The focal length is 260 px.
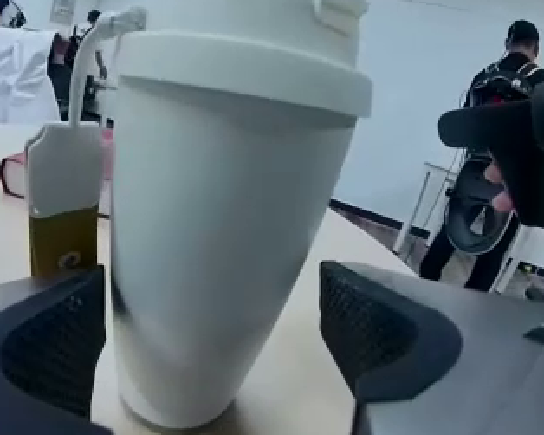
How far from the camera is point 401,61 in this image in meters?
2.18

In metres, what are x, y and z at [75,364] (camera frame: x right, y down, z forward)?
(-0.054, 0.048, 0.064)

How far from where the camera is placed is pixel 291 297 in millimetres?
268

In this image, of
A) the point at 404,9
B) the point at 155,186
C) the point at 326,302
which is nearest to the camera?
the point at 155,186

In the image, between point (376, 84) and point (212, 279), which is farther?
point (376, 84)

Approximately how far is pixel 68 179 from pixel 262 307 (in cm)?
7.6

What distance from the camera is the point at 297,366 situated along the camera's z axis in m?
0.20

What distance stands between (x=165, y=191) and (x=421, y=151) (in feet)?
9.33

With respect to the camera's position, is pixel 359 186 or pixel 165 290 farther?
pixel 359 186

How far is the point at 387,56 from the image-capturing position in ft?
7.22

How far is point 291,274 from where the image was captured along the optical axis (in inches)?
3.58

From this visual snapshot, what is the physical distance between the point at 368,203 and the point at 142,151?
2898 mm

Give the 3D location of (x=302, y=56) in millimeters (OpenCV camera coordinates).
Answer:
(6, -28, 41)

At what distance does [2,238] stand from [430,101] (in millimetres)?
2918

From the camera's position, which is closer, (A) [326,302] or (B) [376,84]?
(A) [326,302]

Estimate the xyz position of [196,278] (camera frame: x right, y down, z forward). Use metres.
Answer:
(-0.020, 0.017, 0.070)

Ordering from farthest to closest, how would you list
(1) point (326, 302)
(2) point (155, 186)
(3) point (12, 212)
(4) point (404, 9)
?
(4) point (404, 9) → (3) point (12, 212) → (1) point (326, 302) → (2) point (155, 186)

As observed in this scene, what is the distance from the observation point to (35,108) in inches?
23.81

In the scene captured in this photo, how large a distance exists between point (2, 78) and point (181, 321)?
44.22 inches

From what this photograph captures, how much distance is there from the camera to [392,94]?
2.32 m

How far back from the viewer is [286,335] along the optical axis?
22.4cm

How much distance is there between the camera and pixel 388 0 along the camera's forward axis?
1.99m

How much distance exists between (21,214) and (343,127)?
342 millimetres
